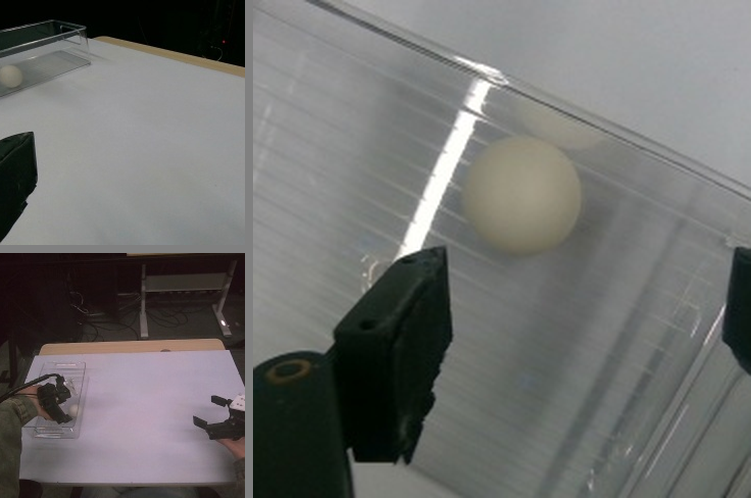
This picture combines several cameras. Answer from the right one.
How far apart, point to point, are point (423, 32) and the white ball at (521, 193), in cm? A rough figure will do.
8 centimetres.
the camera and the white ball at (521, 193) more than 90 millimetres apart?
Yes.
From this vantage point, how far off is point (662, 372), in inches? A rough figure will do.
7 inches.
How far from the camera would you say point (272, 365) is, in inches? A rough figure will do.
3 inches.
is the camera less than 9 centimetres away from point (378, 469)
No.
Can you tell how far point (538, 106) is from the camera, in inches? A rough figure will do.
7 inches.
